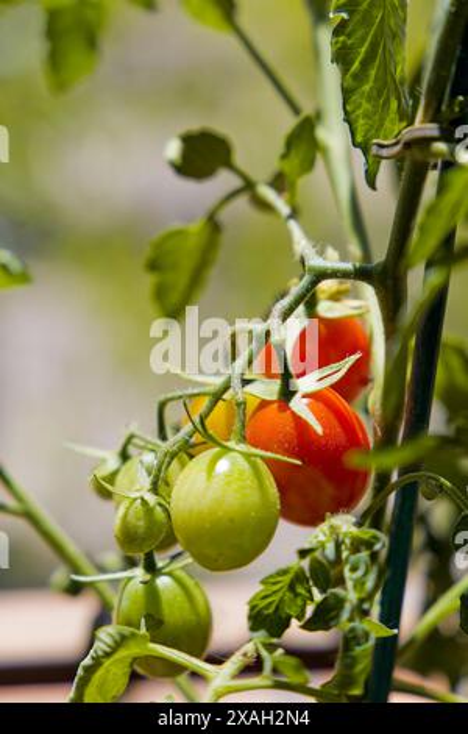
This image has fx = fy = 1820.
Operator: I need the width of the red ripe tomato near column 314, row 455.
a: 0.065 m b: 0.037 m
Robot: b
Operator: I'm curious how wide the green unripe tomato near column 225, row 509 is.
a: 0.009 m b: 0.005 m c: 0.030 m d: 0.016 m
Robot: c
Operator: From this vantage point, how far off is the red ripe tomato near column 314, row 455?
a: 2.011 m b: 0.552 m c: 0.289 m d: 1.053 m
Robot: b
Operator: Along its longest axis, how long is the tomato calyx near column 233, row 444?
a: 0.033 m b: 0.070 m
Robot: a
